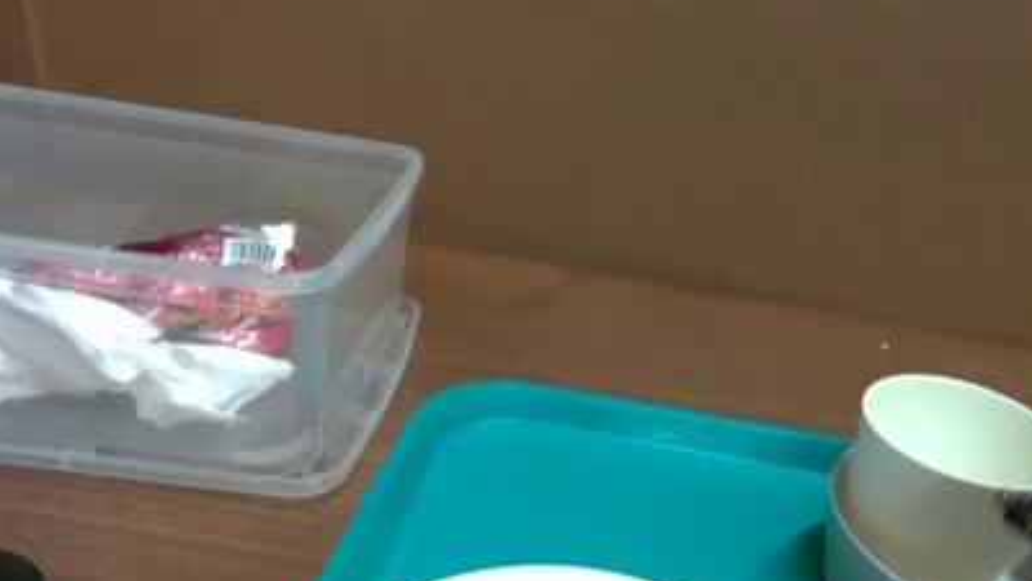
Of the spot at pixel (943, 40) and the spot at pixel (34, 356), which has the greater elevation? The spot at pixel (943, 40).
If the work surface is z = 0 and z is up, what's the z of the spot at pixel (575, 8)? 17.4 centimeters.
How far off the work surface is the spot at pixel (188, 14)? 13.1 centimeters.
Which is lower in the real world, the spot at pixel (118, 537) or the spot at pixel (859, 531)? The spot at pixel (118, 537).
